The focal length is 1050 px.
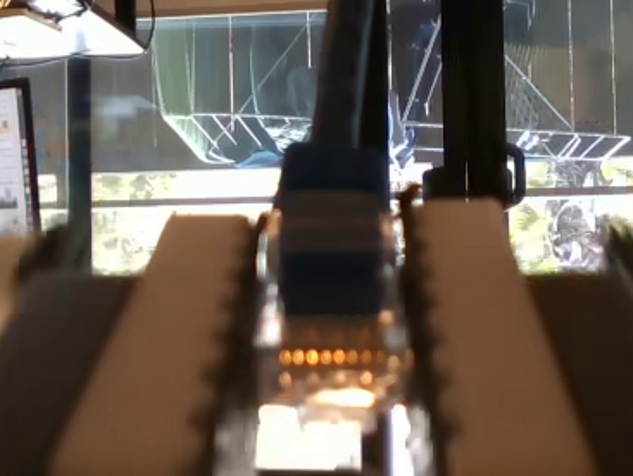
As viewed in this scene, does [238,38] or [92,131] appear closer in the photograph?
[92,131]

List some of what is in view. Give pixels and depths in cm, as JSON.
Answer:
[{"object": "plug", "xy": [337, 337], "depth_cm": 10.3}]

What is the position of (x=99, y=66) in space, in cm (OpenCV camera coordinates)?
(-57.7, -45.6, 281.3)

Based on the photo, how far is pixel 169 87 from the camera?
289.5 cm

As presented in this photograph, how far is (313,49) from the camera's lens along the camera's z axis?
9.695 ft

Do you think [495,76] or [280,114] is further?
[280,114]

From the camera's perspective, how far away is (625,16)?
292.0 centimetres

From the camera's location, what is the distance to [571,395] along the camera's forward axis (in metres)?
0.08

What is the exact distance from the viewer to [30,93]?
6.462 ft

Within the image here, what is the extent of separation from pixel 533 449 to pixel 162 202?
2.92 m

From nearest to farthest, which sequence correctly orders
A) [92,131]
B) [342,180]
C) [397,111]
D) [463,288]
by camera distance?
1. [463,288]
2. [342,180]
3. [92,131]
4. [397,111]

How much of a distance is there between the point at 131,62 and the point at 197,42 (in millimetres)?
190

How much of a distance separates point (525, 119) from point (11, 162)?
1571mm

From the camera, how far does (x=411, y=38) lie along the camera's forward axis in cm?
286.2

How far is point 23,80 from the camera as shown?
6.411 feet

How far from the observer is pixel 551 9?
295.6 cm

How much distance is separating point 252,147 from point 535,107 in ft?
2.68

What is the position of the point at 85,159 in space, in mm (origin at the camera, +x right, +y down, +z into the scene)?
(-580, -197, 2657)
